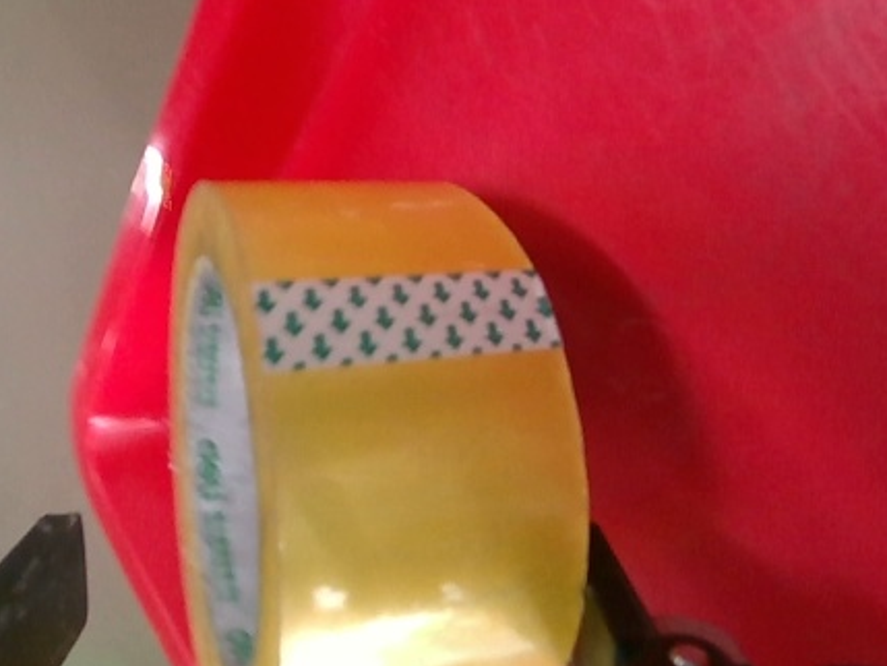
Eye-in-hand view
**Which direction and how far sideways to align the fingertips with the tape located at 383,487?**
Looks like 1.1 centimeters right.

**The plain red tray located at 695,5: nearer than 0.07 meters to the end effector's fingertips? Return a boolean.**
False

